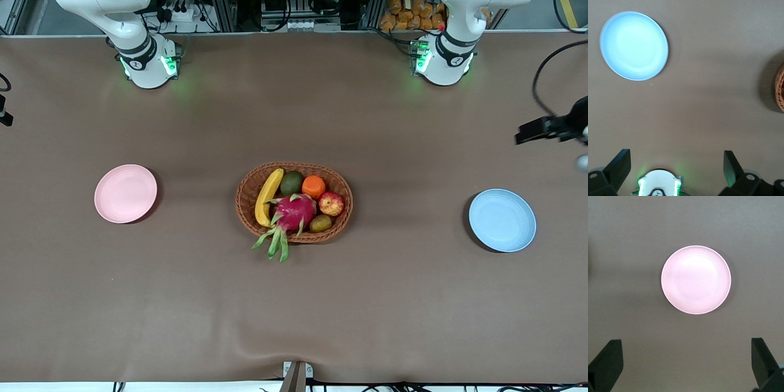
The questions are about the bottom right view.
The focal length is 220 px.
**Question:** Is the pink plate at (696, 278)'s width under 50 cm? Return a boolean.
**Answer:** True

